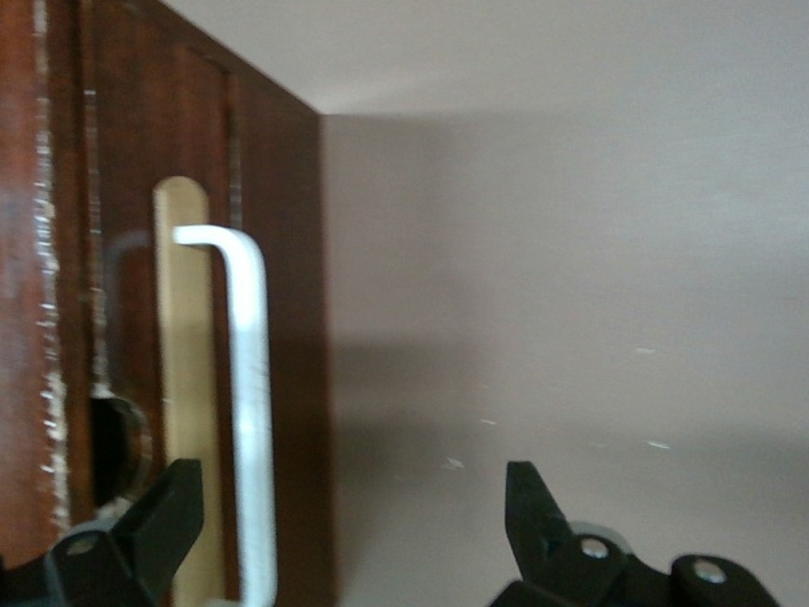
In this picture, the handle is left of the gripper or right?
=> Left
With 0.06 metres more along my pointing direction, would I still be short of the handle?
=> No
